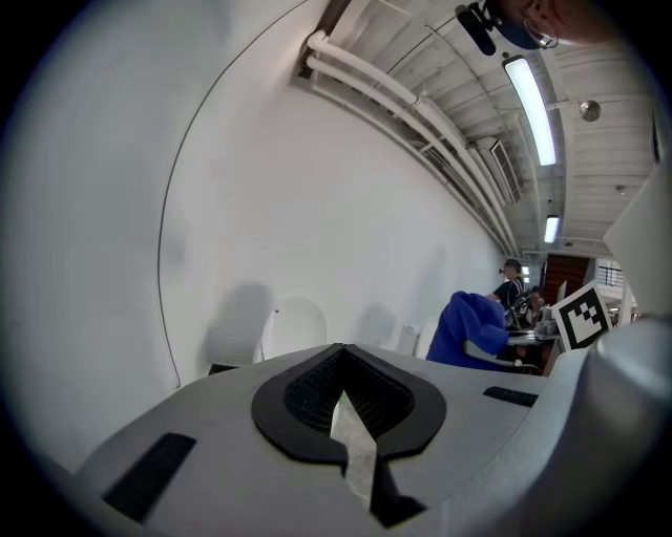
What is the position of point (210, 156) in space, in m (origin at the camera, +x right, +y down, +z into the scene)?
(-0.897, -0.768, 0.781)

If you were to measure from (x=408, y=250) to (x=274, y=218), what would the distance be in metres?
1.37

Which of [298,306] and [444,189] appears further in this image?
[444,189]

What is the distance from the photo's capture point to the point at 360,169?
129.7 cm

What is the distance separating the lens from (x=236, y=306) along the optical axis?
3.350 ft

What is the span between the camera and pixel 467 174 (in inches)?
58.94

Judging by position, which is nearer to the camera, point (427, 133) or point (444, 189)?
point (427, 133)

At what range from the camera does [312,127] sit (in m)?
1.06

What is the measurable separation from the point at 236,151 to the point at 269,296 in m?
1.09

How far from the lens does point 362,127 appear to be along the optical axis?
125.1 centimetres

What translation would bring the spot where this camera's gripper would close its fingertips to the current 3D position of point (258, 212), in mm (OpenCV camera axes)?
(-576, -438, 898)

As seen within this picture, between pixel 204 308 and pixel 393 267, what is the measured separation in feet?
5.52

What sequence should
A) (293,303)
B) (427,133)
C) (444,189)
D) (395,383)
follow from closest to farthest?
(395,383) → (293,303) → (427,133) → (444,189)

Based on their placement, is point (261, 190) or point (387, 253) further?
point (387, 253)

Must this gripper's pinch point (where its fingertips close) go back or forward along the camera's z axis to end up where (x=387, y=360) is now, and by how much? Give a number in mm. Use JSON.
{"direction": "back", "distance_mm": 28}

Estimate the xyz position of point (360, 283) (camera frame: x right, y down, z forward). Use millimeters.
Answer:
(191, 154, 1440)

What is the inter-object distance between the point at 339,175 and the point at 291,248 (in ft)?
2.39

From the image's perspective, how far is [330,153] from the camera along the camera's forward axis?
116.1 centimetres

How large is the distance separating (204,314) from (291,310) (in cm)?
68.9

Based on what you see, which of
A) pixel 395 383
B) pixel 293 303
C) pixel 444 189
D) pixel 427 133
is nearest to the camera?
pixel 395 383

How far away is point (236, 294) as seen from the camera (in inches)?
39.94

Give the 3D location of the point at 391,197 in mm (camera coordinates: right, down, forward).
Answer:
(512, -697, 1471)

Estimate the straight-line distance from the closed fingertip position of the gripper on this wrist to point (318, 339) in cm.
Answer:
97.6

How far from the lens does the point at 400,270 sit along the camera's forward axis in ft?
5.36

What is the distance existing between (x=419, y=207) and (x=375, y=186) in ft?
2.15

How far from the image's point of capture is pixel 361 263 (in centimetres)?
141.6

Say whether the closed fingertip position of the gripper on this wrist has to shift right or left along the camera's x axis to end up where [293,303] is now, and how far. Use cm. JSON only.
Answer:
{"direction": "left", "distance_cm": 28.4}
